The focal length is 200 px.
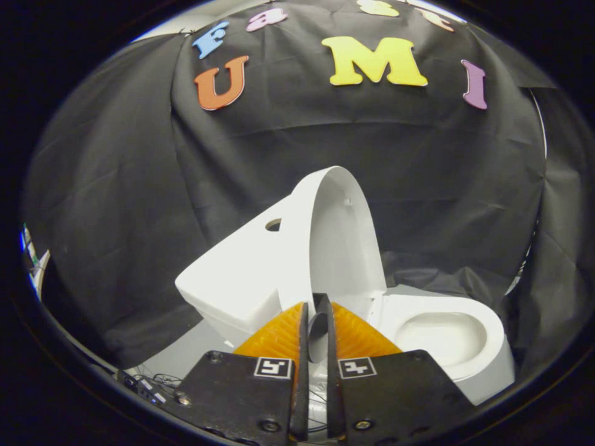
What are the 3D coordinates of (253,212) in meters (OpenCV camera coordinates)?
(-0.238, -0.066, 1.052)

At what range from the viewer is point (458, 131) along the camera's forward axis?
54.6 cm

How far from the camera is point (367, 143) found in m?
0.742

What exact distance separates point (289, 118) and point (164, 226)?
2.877 ft

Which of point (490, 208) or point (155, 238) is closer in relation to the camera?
point (490, 208)

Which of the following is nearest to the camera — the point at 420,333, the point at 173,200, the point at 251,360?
the point at 251,360

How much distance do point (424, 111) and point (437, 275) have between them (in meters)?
1.013

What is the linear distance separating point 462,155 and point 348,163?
1.775 feet

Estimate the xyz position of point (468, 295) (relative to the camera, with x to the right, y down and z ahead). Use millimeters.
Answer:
(950, 480, 737)

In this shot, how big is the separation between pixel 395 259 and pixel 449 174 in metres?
0.606

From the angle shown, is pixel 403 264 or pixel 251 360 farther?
pixel 403 264

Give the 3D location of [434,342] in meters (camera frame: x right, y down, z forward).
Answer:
(0.330, 0.346, 0.316)

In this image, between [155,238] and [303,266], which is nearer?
[303,266]

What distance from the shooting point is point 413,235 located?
909mm

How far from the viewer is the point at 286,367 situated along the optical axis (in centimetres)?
6.2

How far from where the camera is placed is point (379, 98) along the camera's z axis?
1.967 ft

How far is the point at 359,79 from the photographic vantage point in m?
0.567

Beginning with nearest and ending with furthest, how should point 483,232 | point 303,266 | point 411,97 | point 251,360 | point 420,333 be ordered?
point 251,360, point 303,266, point 420,333, point 411,97, point 483,232

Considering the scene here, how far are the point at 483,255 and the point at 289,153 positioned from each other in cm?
120.6

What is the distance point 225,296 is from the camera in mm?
171

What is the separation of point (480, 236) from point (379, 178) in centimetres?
66.6

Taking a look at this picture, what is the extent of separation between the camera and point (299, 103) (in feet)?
2.316

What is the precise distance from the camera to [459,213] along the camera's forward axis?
741mm
